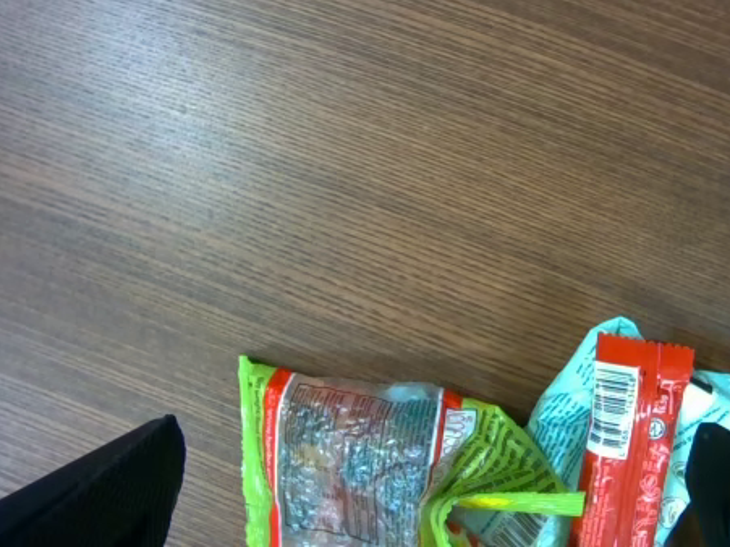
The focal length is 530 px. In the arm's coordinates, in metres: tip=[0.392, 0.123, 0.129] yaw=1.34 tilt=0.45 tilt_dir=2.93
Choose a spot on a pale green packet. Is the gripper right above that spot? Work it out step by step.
Pale green packet: at (369, 455)
Where the gripper would land: (439, 338)
Gap right in the picture ≈ -0.026 m
Gap up in the picture ≈ -0.041 m
Picture right, in the arm's axes = (cos(yaw), sin(yaw)) = (cos(1.34), sin(1.34)) = (0.229, 0.973)
Picture up, in the arm's axes = (-sin(yaw), cos(yaw)) = (-0.973, 0.229)
Move = gap right * picture right + gap up * picture up = -0.026 * (0.229, 0.973) + (-0.041) * (-0.973, 0.229) = (0.034, -0.035) m
New position = tip + move = (0.392, 0.123) + (0.034, -0.035) = (0.426, 0.088) m
Distance to move = sqrt(0.034^2 + (-0.035)^2) = 0.049 m
Lined up (within 0.02 m)? 0.049 >= 0.02, so no
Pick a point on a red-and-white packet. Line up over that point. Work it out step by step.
Red-and-white packet: at (643, 368)
Where the gripper would land: (439, 338)
Gap right in the picture ≈ 0.074 m
Gap up in the picture ≈ -0.003 m
Picture right, in the arm's axes = (cos(yaw), sin(yaw)) = (cos(1.34), sin(1.34)) = (0.229, 0.973)
Picture up, in the arm's axes = (-sin(yaw), cos(yaw)) = (-0.973, 0.229)
Move = gap right * picture right + gap up * picture up = 0.074 * (0.229, 0.973) + (-0.003) * (-0.973, 0.229) = (0.020, 0.071) m
New position = tip + move = (0.392, 0.123) + (0.020, 0.071) = (0.412, 0.194) m
Distance to move = sqrt(0.020^2 + 0.071^2) = 0.074 m
Already lined up (within 0.02 m)? 0.074 >= 0.02, so no
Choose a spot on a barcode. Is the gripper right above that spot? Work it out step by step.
Barcode: at (614, 398)
Where the gripper would land: (439, 338)
Gap right in the picture ≈ 0.063 m
Gap up in the picture ≈ -0.014 m
Picture right, in the arm's axes = (cos(yaw), sin(yaw)) = (cos(1.34), sin(1.34)) = (0.229, 0.973)
Picture up, in the arm's axes = (-sin(yaw), cos(yaw)) = (-0.973, 0.229)
Move = gap right * picture right + gap up * picture up = 0.063 * (0.229, 0.973) + (-0.014) * (-0.973, 0.229) = (0.028, 0.058) m
New position = tip + move = (0.392, 0.123) + (0.028, 0.058) = (0.420, 0.181) m
Distance to move = sqrt(0.028^2 + 0.058^2) = 0.064 m
Lined up (within 0.02 m)? 0.064 >= 0.02, so no
